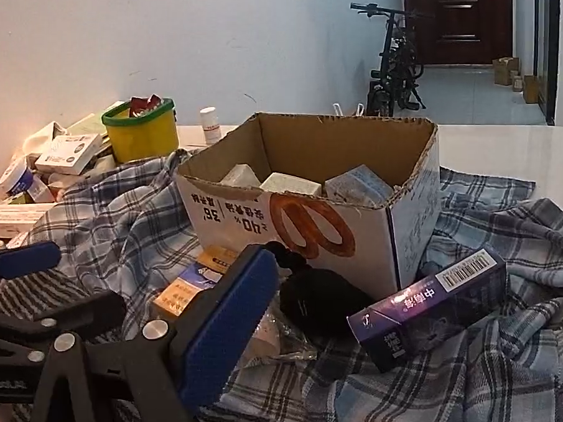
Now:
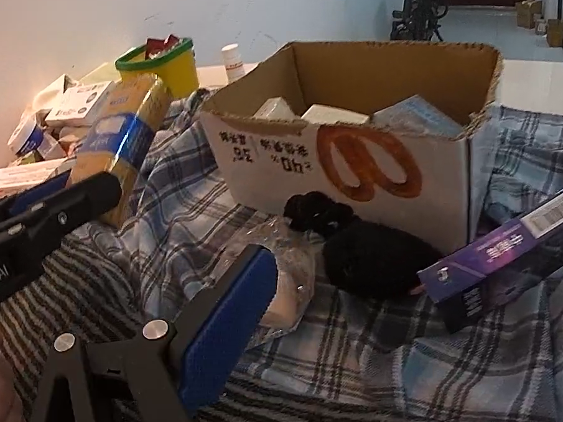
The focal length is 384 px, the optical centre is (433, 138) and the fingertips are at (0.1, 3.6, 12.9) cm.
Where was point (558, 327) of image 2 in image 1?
[473, 369]
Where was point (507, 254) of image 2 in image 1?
[420, 305]
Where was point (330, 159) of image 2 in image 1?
[281, 222]
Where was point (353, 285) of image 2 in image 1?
[304, 324]
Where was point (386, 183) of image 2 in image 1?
[327, 244]
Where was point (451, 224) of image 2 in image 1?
[383, 279]
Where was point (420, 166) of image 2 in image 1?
[352, 230]
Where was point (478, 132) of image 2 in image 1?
[398, 202]
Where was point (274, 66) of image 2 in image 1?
[241, 136]
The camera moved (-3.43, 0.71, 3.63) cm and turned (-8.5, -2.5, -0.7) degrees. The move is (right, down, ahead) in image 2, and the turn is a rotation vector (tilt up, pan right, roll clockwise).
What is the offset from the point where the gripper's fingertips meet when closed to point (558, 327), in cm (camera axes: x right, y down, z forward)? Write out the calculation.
Match in image 1: (473, 369)
Lens distortion: too large to triangulate
Depth ≈ 17.4 cm
Right of the camera ≈ 6.5 cm
Down from the camera ≈ 9.8 cm
Offset = (right, down, depth) − fingertips = (6.5, 9.8, 17.4) − (0.1, 3.6, 12.9) = (6.4, 6.2, 4.5) cm
Between the fingers? no
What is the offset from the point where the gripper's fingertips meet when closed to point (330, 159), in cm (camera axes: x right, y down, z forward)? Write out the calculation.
Match in image 1: (281, 222)
Lens distortion: too large to triangulate
Depth ≈ 22.5 cm
Right of the camera ≈ -6.3 cm
Down from the camera ≈ 1.3 cm
Offset = (right, down, depth) − fingertips = (-6.3, 1.3, 22.5) − (0.1, 3.6, 12.9) = (-6.4, -2.3, 9.6) cm
Between the fingers? no
